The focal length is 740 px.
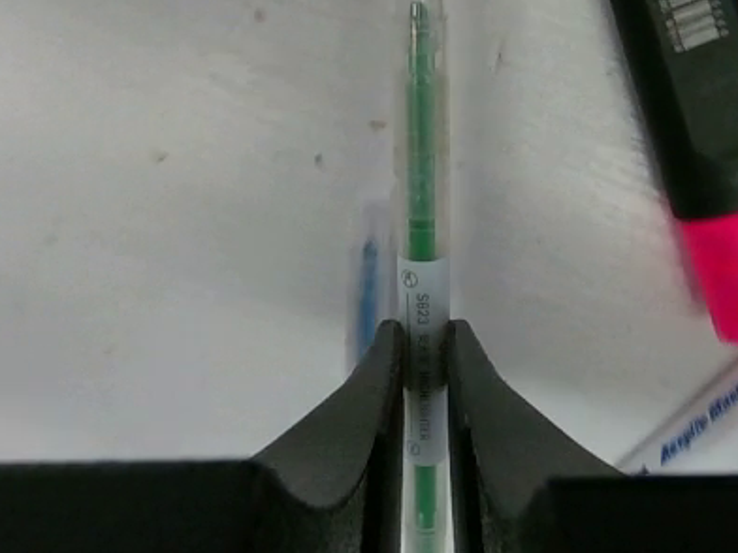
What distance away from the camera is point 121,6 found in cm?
15.4

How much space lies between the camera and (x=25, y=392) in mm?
203

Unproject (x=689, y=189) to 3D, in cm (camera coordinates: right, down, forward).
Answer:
(6.5, -1.8, 14.4)

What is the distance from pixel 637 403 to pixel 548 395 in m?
0.022

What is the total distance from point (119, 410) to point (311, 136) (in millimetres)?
94

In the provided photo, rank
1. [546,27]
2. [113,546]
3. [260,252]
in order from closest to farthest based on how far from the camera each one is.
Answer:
[113,546] → [546,27] → [260,252]

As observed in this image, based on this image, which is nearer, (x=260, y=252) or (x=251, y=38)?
(x=251, y=38)

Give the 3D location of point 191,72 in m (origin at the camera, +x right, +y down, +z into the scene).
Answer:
(-0.038, -0.043, 0.159)

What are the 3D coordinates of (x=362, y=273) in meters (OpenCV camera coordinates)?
(-0.001, -0.001, 0.176)

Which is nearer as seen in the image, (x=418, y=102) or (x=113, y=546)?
(x=113, y=546)

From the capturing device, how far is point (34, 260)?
18.5cm

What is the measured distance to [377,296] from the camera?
178 mm

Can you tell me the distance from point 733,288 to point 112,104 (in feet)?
0.456

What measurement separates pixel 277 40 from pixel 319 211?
0.127ft

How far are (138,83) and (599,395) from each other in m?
0.131

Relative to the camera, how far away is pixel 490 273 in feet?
0.564

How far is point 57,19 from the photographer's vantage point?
0.516ft

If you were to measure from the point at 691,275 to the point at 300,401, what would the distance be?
102 millimetres

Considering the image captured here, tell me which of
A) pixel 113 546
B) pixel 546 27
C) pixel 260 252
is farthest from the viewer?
pixel 260 252

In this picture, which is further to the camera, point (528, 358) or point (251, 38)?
point (528, 358)

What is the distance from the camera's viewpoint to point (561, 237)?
16.6cm

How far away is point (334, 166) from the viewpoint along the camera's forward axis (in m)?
0.165

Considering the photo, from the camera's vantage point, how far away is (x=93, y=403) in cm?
20.2
